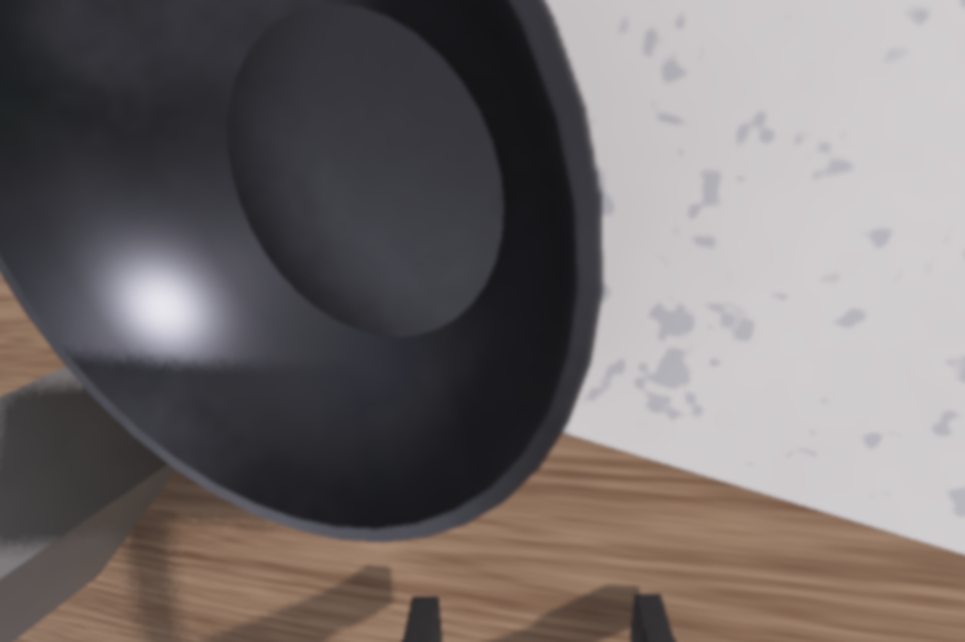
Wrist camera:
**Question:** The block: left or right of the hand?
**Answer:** Left.

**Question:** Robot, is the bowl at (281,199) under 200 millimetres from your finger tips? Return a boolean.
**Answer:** True

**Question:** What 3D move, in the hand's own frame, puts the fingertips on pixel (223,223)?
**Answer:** 61 millimetres left / 81 millimetres up / 26 millimetres forward.

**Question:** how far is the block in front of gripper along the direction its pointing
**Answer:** 14 millimetres.

